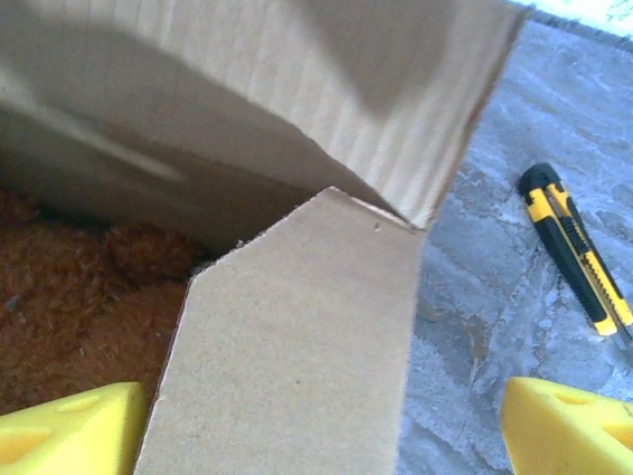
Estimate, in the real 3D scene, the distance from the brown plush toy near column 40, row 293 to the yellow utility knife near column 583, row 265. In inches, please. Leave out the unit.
14.0
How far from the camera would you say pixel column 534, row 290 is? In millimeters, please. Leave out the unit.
334
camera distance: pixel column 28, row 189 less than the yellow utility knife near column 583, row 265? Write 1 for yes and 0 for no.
1
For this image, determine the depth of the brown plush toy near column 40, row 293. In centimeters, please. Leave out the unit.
17.6
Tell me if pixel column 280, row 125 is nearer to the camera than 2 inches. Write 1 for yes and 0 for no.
0
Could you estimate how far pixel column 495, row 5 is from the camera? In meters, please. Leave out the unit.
0.108
